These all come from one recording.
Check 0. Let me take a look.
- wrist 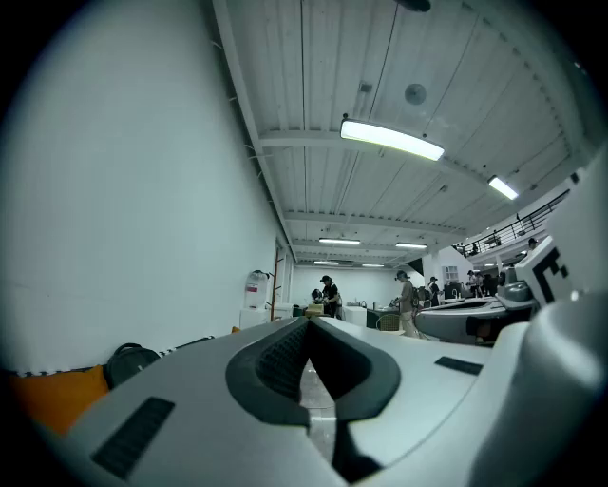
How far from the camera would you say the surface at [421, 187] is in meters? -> 2.24 m
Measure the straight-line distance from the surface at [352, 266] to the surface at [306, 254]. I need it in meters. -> 1.93 m
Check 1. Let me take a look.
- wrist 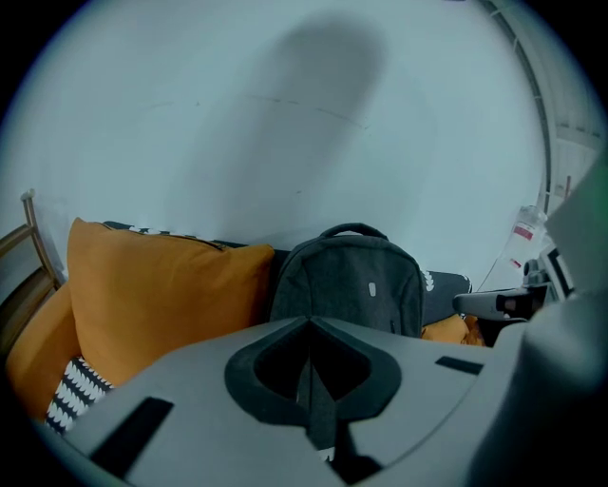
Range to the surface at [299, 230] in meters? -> 0.31 m
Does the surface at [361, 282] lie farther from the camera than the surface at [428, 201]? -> No
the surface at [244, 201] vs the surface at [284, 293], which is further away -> The surface at [244, 201]
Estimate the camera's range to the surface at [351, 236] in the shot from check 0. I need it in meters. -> 4.59 m
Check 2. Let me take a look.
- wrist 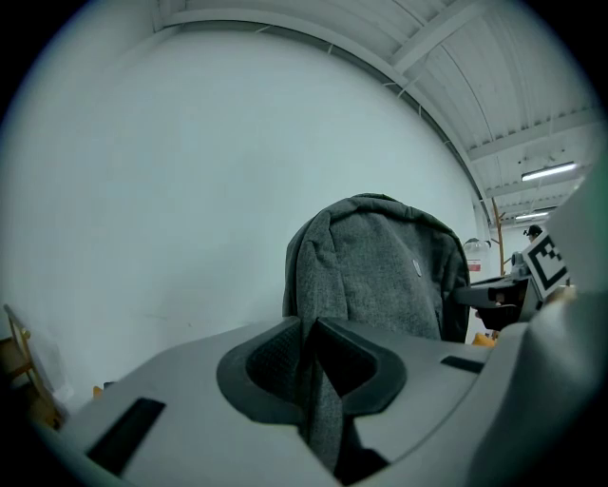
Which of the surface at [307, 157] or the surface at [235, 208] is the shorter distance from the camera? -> The surface at [235, 208]
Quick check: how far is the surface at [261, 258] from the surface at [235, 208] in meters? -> 0.16 m
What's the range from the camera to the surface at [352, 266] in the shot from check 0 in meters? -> 5.55 m
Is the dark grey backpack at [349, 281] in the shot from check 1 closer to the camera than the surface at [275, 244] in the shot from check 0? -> Yes
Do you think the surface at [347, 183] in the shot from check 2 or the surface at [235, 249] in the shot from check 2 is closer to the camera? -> The surface at [235, 249] in the shot from check 2
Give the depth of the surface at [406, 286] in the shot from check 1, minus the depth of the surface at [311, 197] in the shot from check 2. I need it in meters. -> -0.20 m
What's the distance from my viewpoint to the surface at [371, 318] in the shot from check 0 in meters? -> 3.23 m
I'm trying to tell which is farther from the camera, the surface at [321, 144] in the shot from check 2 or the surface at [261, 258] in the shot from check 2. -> The surface at [321, 144] in the shot from check 2
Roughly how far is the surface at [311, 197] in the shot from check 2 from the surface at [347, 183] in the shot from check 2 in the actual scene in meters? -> 0.17 m
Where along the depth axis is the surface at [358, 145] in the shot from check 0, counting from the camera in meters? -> 1.52 m
